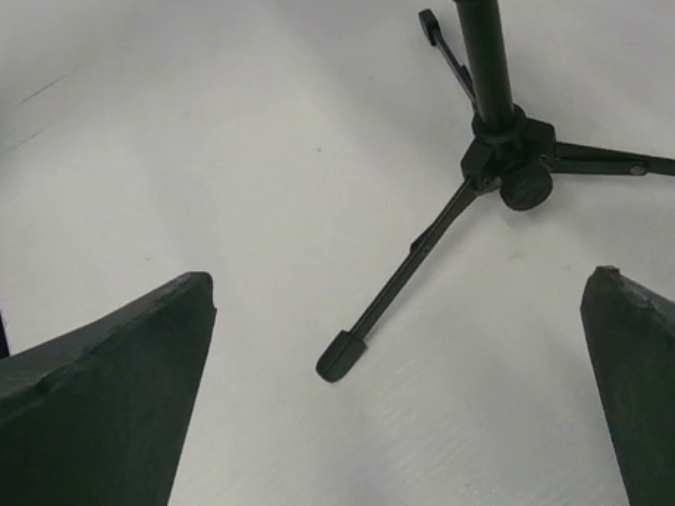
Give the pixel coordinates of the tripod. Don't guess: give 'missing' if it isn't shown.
(501, 151)

